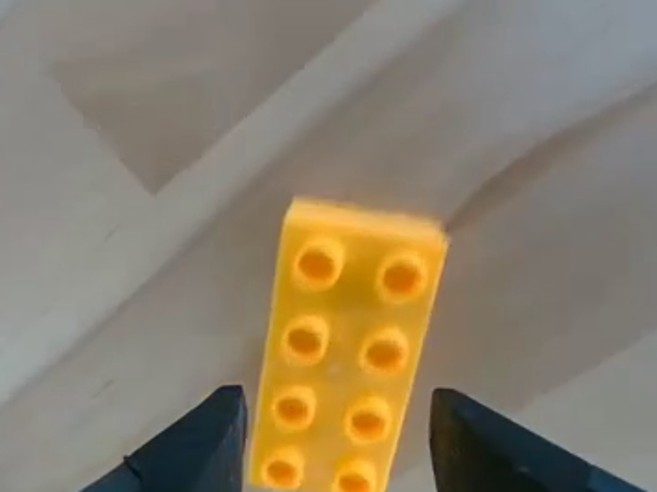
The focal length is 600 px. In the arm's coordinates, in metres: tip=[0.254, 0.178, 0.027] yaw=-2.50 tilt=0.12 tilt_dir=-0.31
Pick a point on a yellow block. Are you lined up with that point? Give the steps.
Yellow block: at (351, 356)
Spot straight below the gripper: (334, 395)
Error right in the picture ≈ 0.004 m
Error up in the picture ≈ 0.008 m
Picture right, in the arm's axes = (cos(yaw), sin(yaw)) = (cos(-2.50), sin(-2.50)) = (-0.801, -0.598)
Picture up, in the arm's axes = (-sin(yaw), cos(yaw)) = (0.598, -0.801)
Move = error right × picture right + error up × picture up = 0.004 × (-0.801, -0.598) + 0.008 × (0.598, -0.801) = (0.002, -0.009) m
New position = tip + move = (0.254, 0.178) + (0.002, -0.009) = (0.256, 0.169) m
Distance to move = √(0.002² + (-0.009)²) = 0.009 m
Lined up (within 0.02 m)? 0.009 < 0.02, so yes
